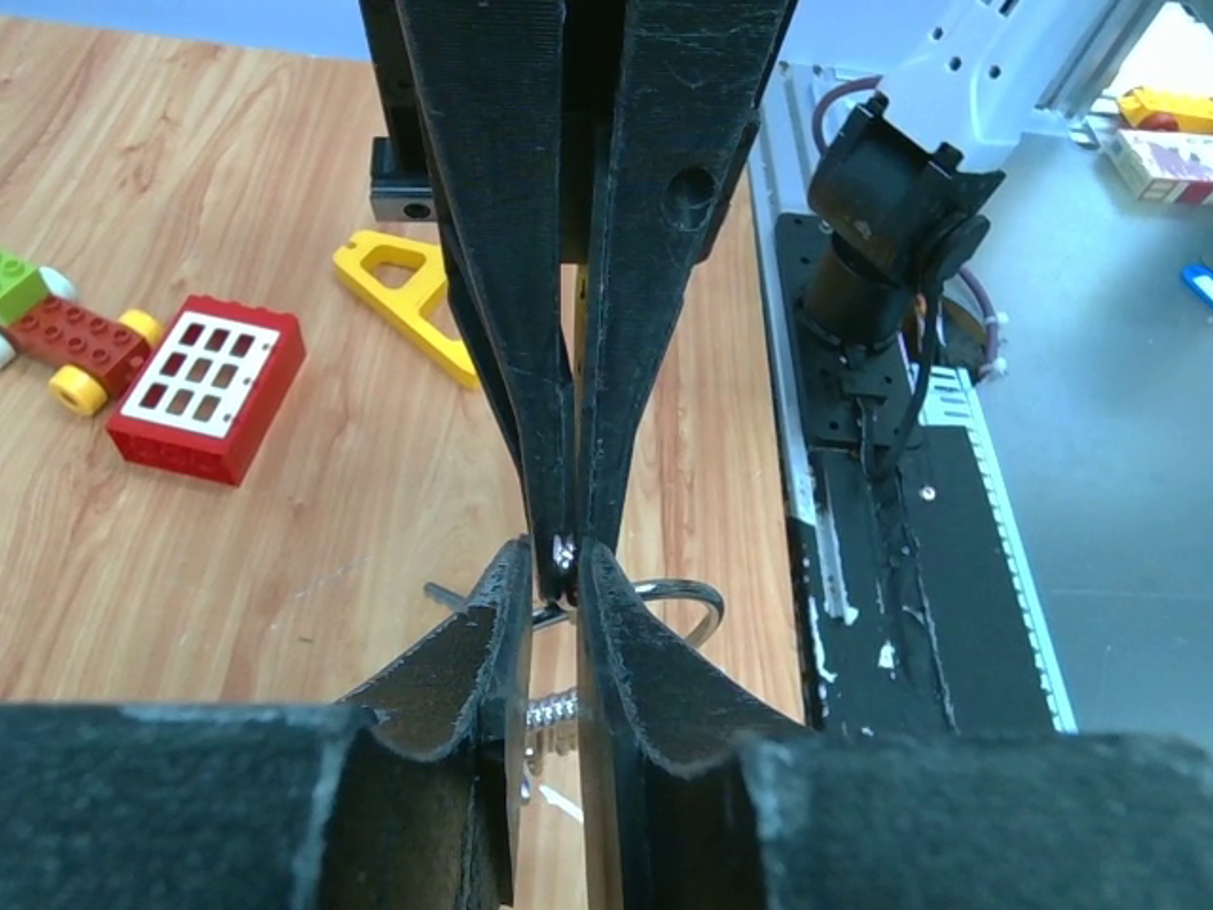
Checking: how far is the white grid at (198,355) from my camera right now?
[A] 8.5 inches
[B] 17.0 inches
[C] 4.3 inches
[B]

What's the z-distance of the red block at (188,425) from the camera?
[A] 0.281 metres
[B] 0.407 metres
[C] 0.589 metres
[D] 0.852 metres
[B]

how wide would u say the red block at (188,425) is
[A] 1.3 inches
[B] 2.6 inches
[B]

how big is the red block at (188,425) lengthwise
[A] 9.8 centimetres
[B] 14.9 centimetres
[A]

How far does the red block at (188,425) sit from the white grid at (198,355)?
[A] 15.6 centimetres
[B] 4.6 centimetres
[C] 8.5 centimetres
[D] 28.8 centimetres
[B]

